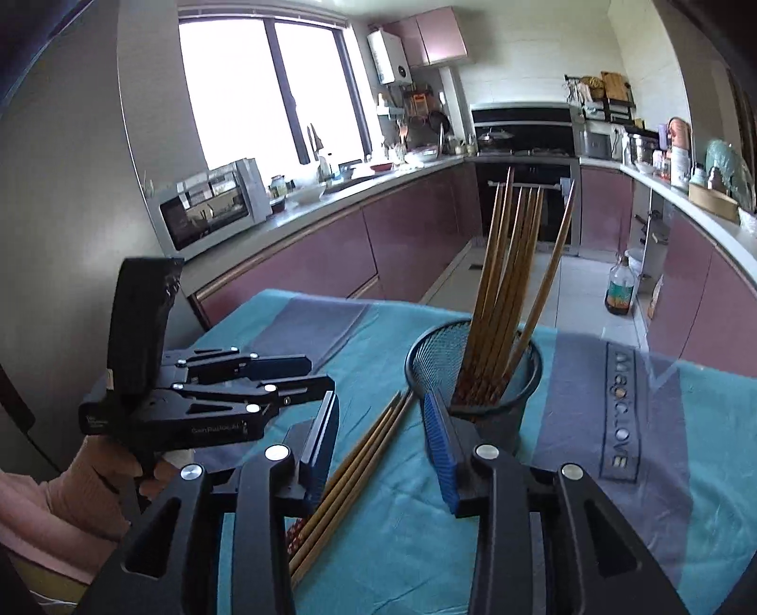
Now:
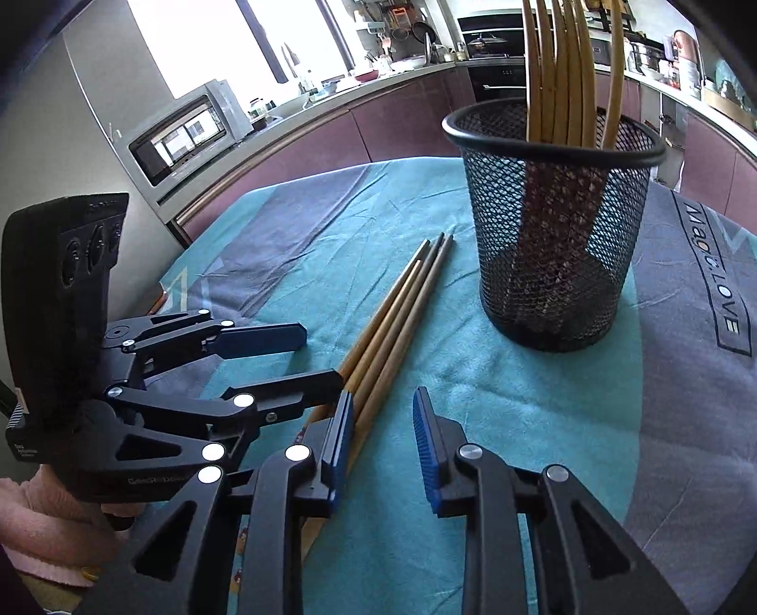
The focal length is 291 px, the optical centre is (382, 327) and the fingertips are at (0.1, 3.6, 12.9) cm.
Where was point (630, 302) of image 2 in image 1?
[529, 449]
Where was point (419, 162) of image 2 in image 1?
[404, 309]
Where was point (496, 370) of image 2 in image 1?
[424, 488]
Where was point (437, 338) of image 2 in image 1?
[394, 464]
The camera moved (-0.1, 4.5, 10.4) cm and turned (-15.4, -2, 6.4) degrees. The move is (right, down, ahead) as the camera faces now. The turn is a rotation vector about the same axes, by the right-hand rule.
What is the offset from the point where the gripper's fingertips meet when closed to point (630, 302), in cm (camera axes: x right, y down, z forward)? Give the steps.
Same point in image 1: (529, 449)
Lens distortion: too large to triangulate
Depth ≈ 12.0 cm
Right of the camera ≈ 14.2 cm
Down from the camera ≈ -1.5 cm
Offset = (right, down, depth) − fingertips = (14.2, -1.5, 12.0) − (0.1, 3.6, 12.9) = (14.1, -5.1, -0.9) cm
Between the fingers? no
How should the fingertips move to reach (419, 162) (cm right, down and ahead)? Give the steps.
Same point in image 1: (404, 309)
Lens distortion: too large to triangulate
Depth ≈ 28.0 cm
Right of the camera ≈ 4.1 cm
Down from the camera ≈ -18.2 cm
Offset = (right, down, depth) − fingertips = (4.1, -18.2, 28.0) − (0.1, 3.6, 12.9) = (4.0, -21.8, 15.1) cm
Between the fingers? no
